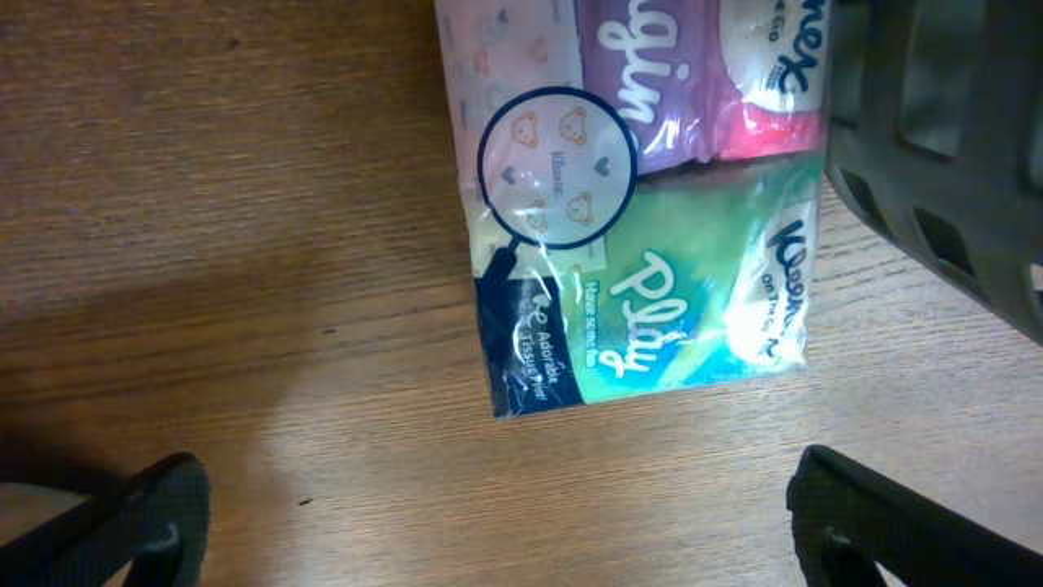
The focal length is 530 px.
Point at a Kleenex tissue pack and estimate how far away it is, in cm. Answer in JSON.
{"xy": [636, 105], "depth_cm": 8.4}
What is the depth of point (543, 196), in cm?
9.1
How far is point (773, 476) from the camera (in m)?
0.213
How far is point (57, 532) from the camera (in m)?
0.065
